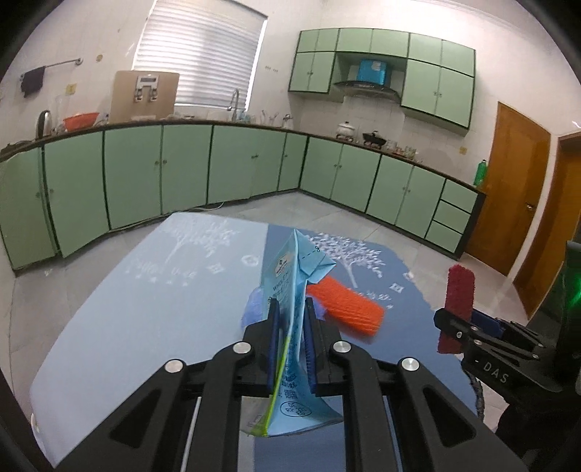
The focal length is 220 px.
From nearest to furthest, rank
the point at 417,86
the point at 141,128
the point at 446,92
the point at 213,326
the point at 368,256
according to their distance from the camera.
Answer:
the point at 213,326 < the point at 368,256 < the point at 141,128 < the point at 446,92 < the point at 417,86

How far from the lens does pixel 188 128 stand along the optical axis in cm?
134.2

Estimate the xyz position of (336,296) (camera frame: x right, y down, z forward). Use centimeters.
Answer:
(6.6, 7.2, 31.3)

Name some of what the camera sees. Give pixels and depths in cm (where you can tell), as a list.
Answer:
- brown door [516,207]
- orange sponge [349,309]: 30.3 cm
- blue tablecloth [145,309]: 25.7 cm
- flattened light-blue milk carton [291,287]

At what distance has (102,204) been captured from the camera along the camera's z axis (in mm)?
1056

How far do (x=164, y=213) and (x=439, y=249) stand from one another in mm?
2587

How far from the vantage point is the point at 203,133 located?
1462 mm

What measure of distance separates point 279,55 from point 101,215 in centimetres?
271.0

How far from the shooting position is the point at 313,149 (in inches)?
99.15

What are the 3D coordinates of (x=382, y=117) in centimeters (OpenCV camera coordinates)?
(116.4, -164.7, 231.0)

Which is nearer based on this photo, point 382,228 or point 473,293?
point 473,293

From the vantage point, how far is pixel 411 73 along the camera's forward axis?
155.8 centimetres

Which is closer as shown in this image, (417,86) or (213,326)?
(213,326)

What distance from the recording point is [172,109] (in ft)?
4.344

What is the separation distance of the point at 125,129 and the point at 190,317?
142.7cm

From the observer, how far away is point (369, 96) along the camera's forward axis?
226.2 cm

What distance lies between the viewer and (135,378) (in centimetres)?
16.8

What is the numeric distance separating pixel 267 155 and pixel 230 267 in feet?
6.494
